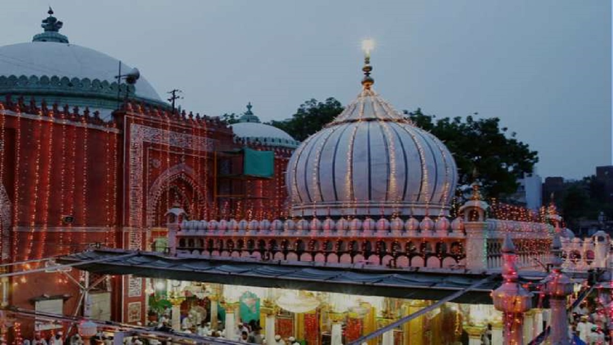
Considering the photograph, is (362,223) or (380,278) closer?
(380,278)

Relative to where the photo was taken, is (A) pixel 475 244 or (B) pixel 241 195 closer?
(A) pixel 475 244

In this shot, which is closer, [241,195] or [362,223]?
[362,223]

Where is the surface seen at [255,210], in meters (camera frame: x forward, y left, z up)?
(23.19, 1.94, -1.43)

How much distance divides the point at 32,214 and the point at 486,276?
40.6 ft

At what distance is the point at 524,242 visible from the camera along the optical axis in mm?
12172

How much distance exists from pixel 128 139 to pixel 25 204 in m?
3.74

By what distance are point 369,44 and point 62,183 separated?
9274 millimetres

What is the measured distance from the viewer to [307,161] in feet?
45.5

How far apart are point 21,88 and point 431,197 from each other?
15420 millimetres

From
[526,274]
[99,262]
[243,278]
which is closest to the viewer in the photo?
[526,274]

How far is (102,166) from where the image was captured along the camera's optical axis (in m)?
18.2

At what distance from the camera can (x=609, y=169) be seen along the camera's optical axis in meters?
23.3

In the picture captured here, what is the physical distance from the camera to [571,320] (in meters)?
11.1

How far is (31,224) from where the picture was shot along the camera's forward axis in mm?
16266

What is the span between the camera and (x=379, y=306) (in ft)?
38.7

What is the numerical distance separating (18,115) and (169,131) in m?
5.13

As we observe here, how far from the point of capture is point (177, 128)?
2048 centimetres

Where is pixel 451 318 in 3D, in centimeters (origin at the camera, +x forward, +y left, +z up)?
(1317, -312, -313)

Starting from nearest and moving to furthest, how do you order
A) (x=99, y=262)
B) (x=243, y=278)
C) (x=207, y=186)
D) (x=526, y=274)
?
1. (x=526, y=274)
2. (x=243, y=278)
3. (x=99, y=262)
4. (x=207, y=186)

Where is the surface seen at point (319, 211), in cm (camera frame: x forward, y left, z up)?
(1345, -27, -85)

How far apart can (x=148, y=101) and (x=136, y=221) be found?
6.69m

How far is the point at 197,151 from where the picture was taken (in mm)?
21234
